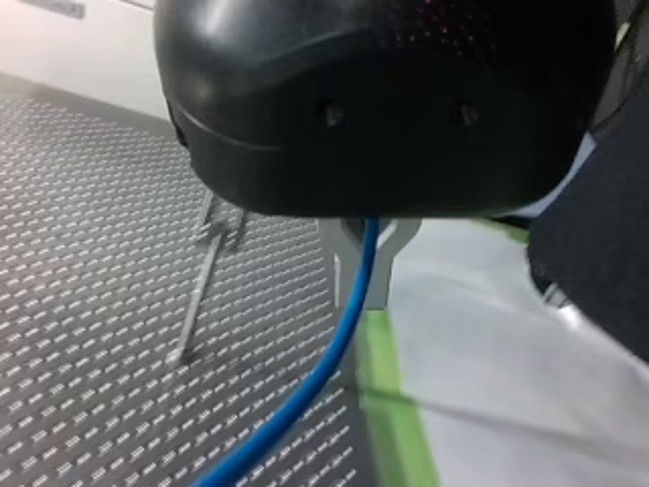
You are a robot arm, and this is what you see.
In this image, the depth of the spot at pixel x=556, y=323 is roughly 75cm.
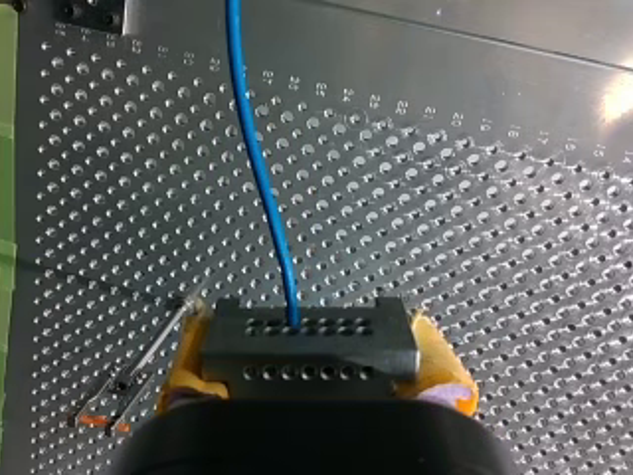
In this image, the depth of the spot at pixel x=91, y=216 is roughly 49cm.
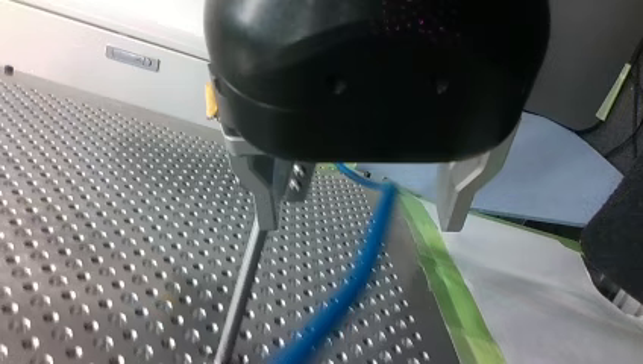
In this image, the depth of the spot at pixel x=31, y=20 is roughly 101cm.
